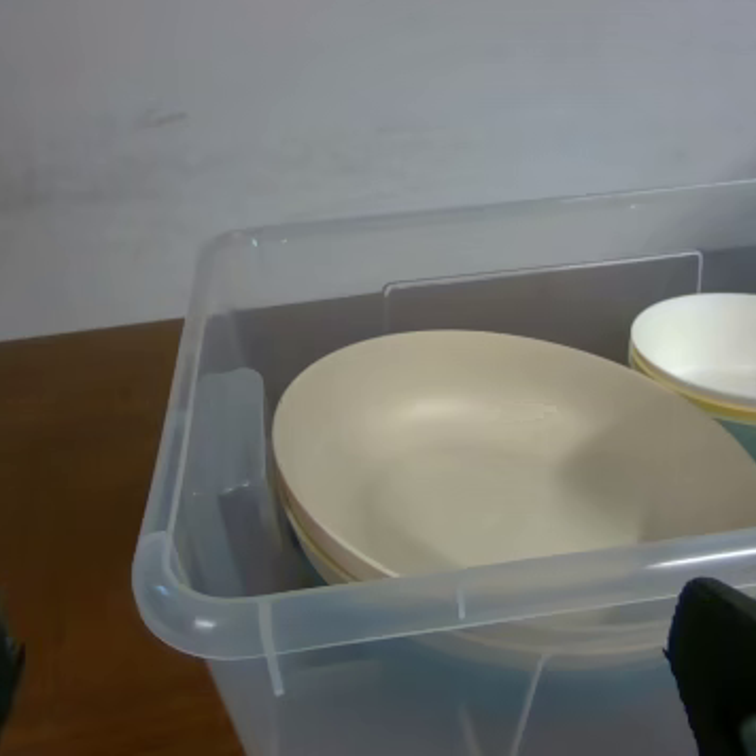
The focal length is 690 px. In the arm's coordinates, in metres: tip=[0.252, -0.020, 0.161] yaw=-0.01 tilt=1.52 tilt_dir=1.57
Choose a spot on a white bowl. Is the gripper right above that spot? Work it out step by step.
White bowl: at (478, 449)
Where the gripper would land: below the image
Error right in the image ~ 0.058 m
Error up in the image ~ 0.232 m
Image right, in the arm's axes = (cos(yaw), sin(yaw)) = (cos(-0.01), sin(-0.01)) = (1.000, -0.010)
Image up, in the arm's axes = (-sin(yaw), cos(yaw)) = (0.010, 1.000)
Move = error right * image right + error up * image up = 0.058 * (1.000, -0.010) + 0.232 * (0.010, 1.000) = (0.060, 0.231) m
New position = tip + move = (0.252, -0.020) + (0.060, 0.231) = (0.312, 0.211) m
Distance to move = sqrt(0.060**2 + 0.231**2) = 0.239 m
Lined up (within 0.02 m)? 0.239 >= 0.02, so no
